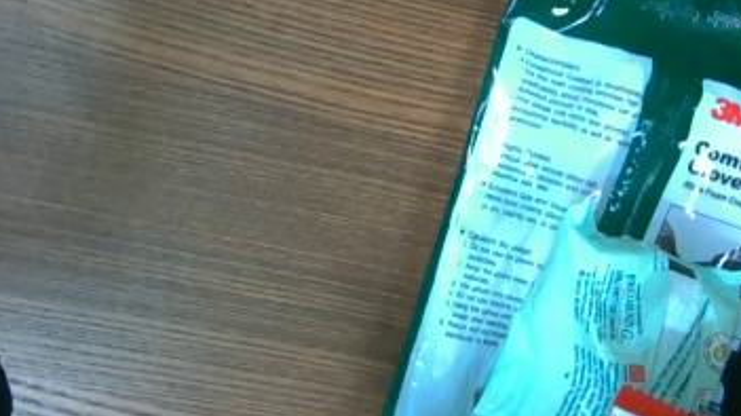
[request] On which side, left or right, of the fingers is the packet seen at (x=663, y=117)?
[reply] right
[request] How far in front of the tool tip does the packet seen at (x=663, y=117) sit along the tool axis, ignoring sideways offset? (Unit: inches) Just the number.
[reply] 5.9
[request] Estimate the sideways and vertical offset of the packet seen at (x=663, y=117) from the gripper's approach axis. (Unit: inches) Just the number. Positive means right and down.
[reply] (4.2, 1.1)
